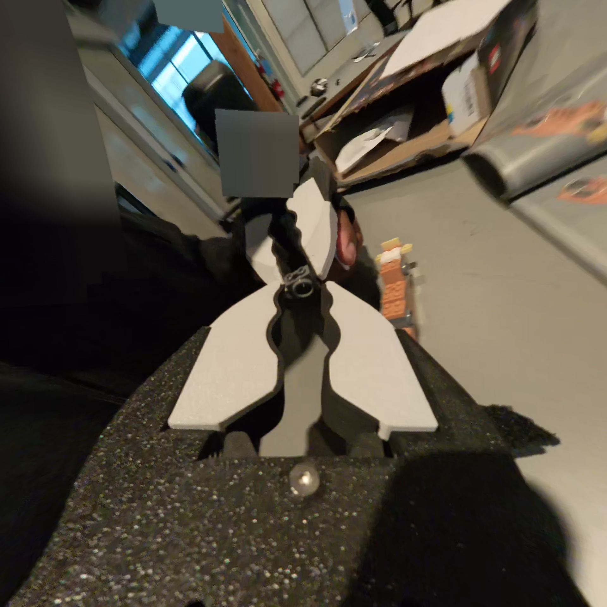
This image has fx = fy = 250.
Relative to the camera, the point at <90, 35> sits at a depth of 104 inches.
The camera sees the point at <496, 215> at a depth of 9 inches.
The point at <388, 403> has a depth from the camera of 3 inches.
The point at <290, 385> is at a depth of 9 inches.
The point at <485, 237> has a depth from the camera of 8 inches.
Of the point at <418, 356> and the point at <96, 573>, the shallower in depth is the point at <96, 573>.
